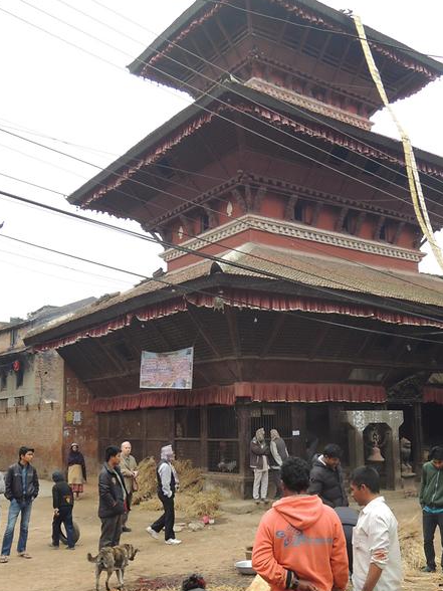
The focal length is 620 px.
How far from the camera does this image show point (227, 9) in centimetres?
1930

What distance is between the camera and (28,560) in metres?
10.4

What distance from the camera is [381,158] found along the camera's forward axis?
18.9 meters

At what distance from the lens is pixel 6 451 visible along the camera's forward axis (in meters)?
27.9

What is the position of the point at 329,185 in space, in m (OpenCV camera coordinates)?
(3.39, -3.42, 19.44)

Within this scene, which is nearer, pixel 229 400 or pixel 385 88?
pixel 229 400

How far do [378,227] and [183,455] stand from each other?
32.8ft

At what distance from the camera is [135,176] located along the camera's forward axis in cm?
2107

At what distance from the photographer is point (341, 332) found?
17363 mm

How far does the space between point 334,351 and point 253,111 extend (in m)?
6.96

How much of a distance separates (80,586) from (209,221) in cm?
1290

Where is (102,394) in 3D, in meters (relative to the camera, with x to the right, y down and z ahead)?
(-4.38, 3.68, 23.08)

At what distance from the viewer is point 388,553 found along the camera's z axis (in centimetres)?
418

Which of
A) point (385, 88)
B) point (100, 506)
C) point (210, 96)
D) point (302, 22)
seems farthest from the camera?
point (385, 88)

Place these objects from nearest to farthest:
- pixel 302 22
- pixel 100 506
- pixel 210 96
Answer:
pixel 100 506 < pixel 210 96 < pixel 302 22

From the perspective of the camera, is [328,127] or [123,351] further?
[123,351]

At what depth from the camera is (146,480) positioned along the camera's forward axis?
705 inches

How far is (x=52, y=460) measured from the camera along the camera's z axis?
917 inches

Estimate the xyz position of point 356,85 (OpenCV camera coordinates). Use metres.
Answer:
(4.78, -7.40, 22.22)

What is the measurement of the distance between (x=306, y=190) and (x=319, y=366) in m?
5.29

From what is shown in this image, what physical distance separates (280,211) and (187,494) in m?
8.48

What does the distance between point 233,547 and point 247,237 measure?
9.02 meters
